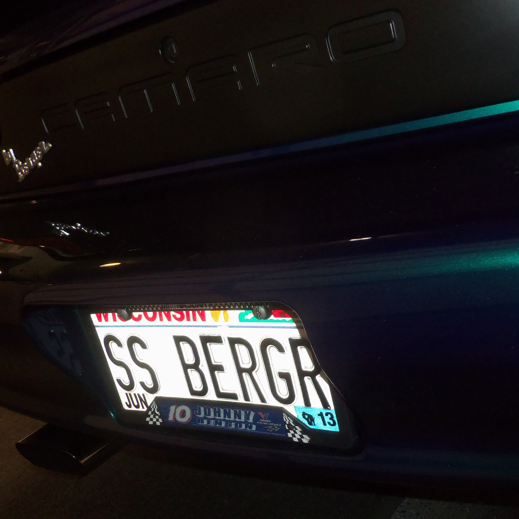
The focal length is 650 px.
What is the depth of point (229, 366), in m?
0.656
